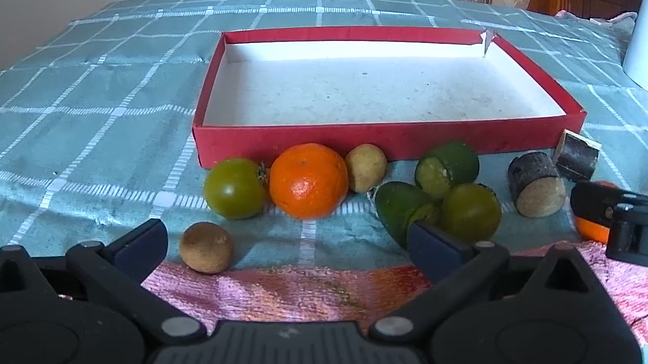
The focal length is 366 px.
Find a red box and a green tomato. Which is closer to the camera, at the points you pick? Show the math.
Red box: pixel (396, 140), depth ~ 22.5 cm
Green tomato: pixel (235, 189), depth ~ 18.8 cm
Comparison: 18.8 < 22.5
Closer: green tomato
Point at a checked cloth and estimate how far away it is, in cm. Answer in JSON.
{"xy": [53, 118], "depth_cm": 30.2}
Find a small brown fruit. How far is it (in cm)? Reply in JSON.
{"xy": [206, 247], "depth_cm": 15.9}
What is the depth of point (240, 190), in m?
0.19
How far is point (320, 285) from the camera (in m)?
0.15
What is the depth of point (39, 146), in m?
0.26
